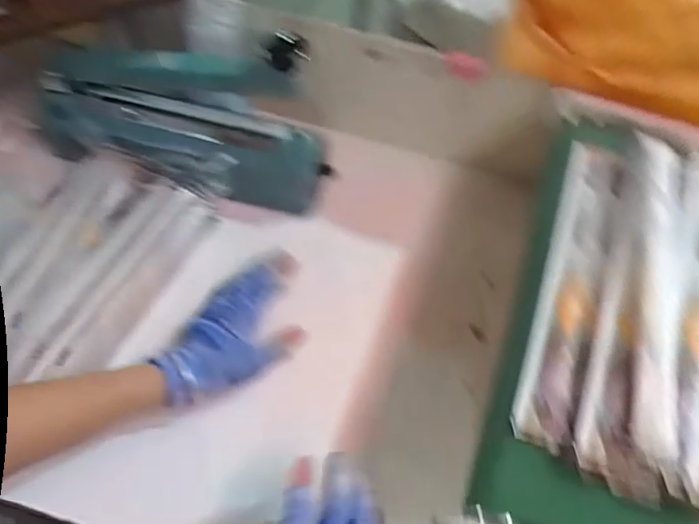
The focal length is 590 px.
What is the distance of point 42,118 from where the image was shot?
26.38 inches

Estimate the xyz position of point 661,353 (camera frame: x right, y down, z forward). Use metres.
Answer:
(0.216, 0.063, 0.405)

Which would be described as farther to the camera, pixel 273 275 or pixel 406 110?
pixel 406 110

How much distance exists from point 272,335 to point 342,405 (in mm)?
117

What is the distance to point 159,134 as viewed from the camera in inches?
25.52

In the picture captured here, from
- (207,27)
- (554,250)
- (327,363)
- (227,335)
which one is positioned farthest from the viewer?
(207,27)

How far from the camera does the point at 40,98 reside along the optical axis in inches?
25.62

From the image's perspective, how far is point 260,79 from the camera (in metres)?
0.581

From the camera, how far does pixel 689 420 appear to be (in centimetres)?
39.0

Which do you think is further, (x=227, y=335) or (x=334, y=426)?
(x=334, y=426)

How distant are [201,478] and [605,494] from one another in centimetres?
41.8

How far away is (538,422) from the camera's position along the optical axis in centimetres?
40.1

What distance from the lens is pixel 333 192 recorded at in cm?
68.7

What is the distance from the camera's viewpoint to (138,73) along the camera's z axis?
63.1cm

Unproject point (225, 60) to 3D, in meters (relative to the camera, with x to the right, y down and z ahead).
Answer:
(-0.124, -0.202, 0.586)

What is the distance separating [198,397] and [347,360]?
152 mm

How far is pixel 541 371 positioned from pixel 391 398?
0.210 m

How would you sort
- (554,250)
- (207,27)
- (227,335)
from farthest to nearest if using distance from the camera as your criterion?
(207,27) → (227,335) → (554,250)

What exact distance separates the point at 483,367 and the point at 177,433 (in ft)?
1.098

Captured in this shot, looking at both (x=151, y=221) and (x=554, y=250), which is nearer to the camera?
(x=554, y=250)

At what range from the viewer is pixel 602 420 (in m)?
0.388

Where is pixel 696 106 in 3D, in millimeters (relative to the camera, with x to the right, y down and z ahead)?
(347, -155, 586)

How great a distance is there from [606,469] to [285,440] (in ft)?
1.123
